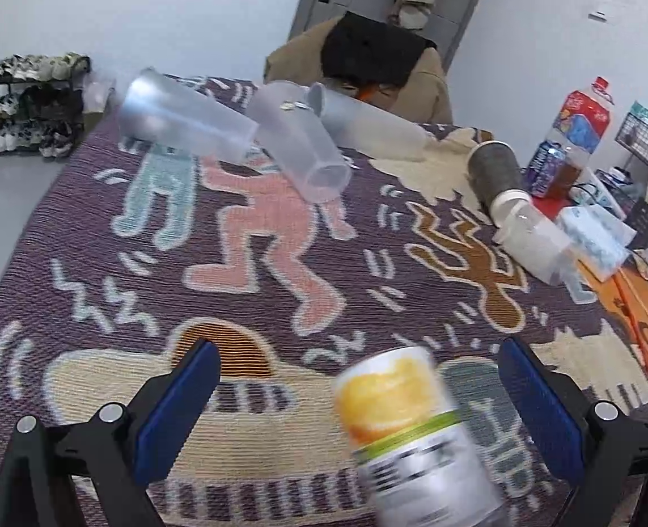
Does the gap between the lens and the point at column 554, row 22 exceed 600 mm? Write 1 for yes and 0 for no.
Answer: 1
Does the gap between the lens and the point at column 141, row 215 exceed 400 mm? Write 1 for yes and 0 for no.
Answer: 0
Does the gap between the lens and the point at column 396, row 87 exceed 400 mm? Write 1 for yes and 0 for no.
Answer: 1
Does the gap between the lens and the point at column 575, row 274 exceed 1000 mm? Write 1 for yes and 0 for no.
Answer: 0
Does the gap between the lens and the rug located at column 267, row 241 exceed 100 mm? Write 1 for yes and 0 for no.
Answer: 1
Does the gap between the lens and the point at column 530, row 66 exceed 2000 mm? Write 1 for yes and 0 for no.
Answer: 0
